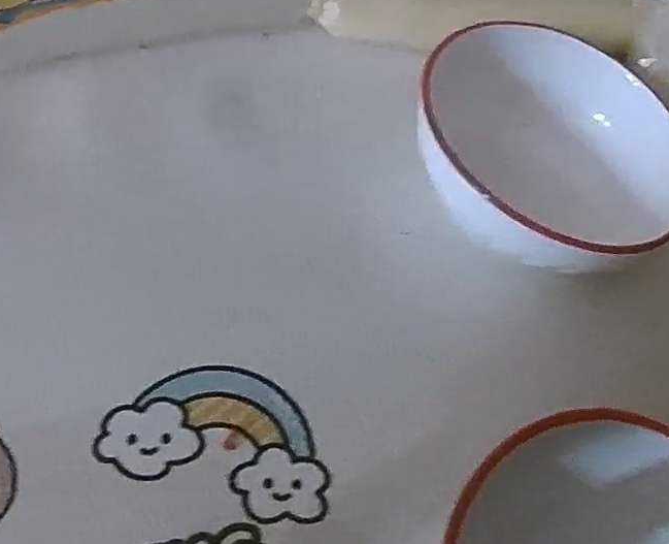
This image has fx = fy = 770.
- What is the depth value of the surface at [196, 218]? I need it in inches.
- Estimated at 8.6 inches.
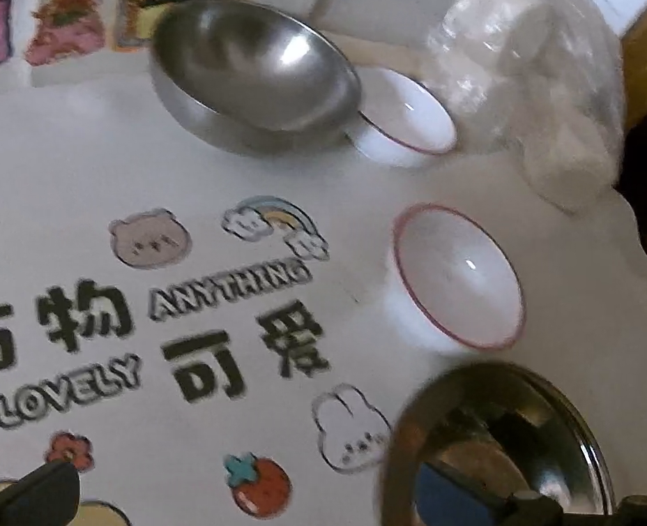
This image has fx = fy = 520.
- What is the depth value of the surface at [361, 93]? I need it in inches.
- Estimated at 12.0 inches.
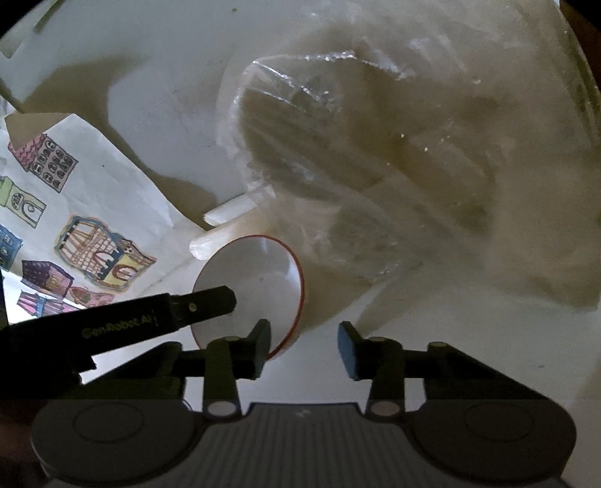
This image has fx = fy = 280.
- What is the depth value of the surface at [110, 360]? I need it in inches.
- Estimated at 10.1 inches.
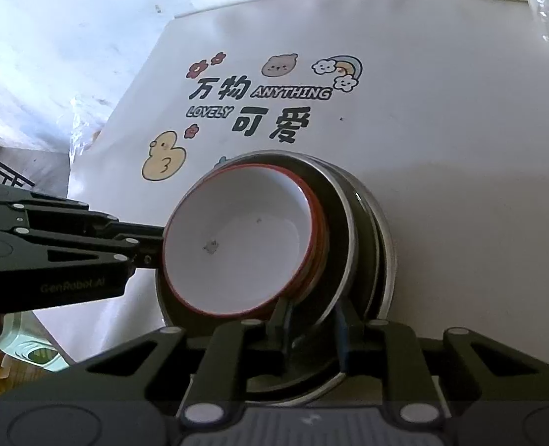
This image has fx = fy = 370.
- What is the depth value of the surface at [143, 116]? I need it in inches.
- Estimated at 17.3 inches.
